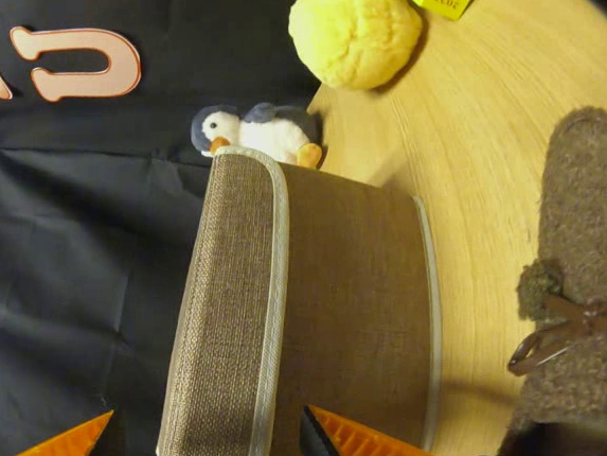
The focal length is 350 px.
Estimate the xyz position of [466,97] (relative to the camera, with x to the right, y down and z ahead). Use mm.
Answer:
(144, -127, 250)

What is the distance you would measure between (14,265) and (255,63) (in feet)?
2.766

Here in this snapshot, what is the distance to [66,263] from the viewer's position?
29.35 inches

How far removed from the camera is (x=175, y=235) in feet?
2.936

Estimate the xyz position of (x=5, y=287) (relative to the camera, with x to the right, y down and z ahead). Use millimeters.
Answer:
(-761, 157, 645)

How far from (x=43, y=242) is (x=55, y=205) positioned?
14.9 centimetres

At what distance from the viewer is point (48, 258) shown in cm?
73.6

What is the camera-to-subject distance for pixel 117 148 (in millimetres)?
946

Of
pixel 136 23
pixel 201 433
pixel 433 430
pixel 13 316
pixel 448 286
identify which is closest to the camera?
pixel 201 433

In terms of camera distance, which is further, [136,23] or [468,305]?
[136,23]

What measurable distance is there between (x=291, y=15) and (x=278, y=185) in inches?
10.68

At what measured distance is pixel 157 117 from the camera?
0.820 meters

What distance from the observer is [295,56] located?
622mm

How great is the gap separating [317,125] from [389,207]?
1.206ft

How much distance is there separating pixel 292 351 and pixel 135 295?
71.5 cm

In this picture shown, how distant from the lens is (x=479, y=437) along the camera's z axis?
0.491 ft

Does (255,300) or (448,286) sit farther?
(448,286)

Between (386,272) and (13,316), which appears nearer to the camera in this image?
(386,272)

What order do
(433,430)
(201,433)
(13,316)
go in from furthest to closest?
(13,316), (433,430), (201,433)

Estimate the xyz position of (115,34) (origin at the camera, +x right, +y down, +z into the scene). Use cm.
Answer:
(-33.3, -47.3, 52.8)

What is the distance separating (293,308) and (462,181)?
17.1cm

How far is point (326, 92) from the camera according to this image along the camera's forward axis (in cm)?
56.4

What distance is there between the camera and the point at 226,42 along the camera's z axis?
0.588 m
